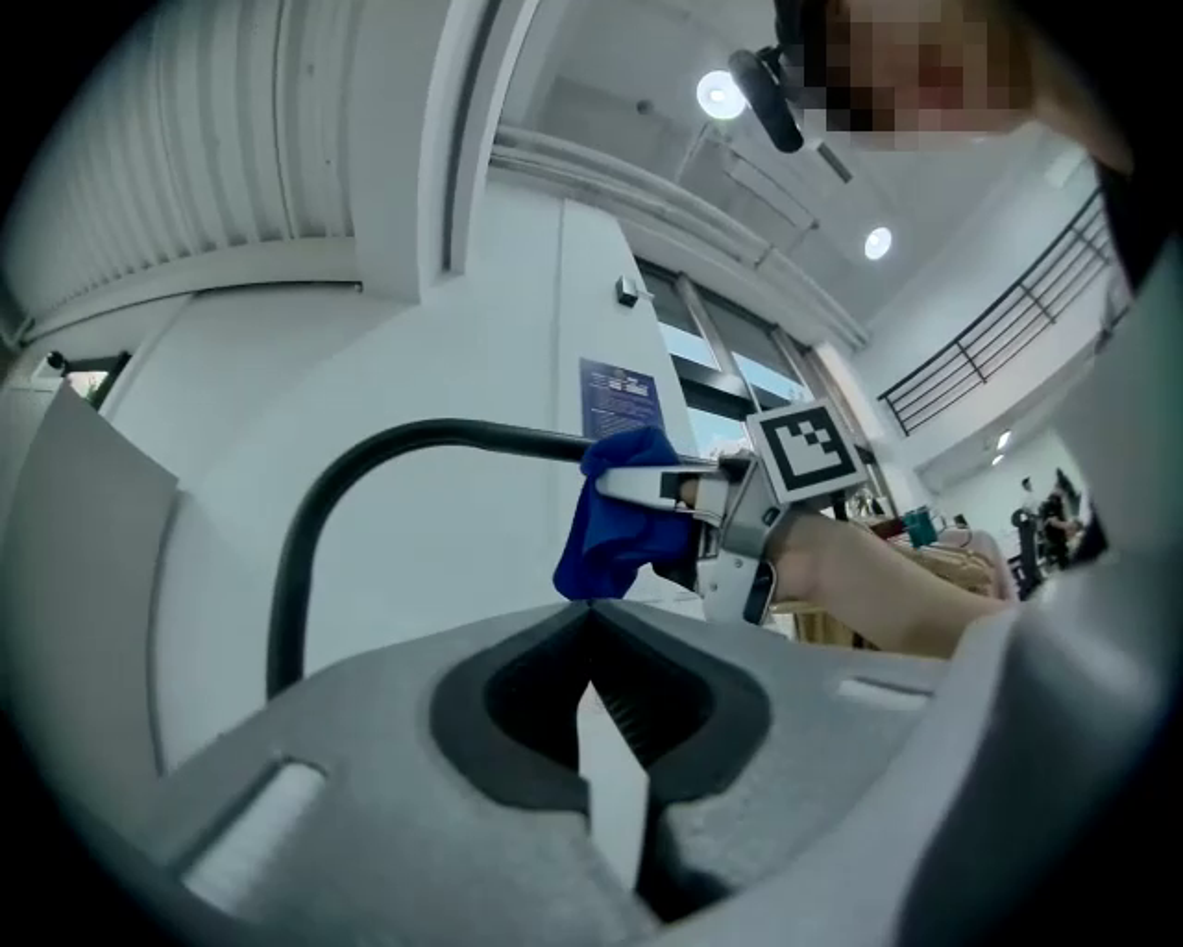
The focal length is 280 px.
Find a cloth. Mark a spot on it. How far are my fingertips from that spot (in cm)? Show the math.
Where the fingertips would meet: pixel (610, 598), depth: about 11.0 cm
Cloth: pixel (620, 511), depth: about 21.6 cm
Ahead = object depth - fingertip depth = 21.6 - 11.0 = 10.6 cm
Right of the fingertips: about 1.5 cm
Down from the fingertips: about -2.1 cm
Total distance = sqrt(ahead^2 + right^2 + down^2) = sqrt(10.6^2 + 1.5^2 + (-2.1)^2) = 10.9 cm
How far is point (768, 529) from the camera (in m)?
0.142
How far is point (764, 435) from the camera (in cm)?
16.0
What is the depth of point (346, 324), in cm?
68.9
